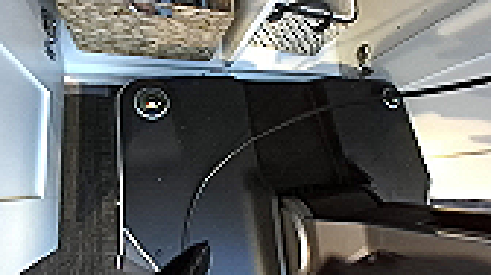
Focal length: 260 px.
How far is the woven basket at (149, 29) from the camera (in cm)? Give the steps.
Real span ≈ 28.5 cm
Edge pixels: (69, 23), (221, 36)
Apparent span = √((221 - 69)² + (36 - 23)²) = 153 px
Distance = focal length · real span / apparent span = 260 · 28.5 / 153 = 48.4 cm
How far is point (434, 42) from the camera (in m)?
0.586
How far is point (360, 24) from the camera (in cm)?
75.7
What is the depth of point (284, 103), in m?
0.578
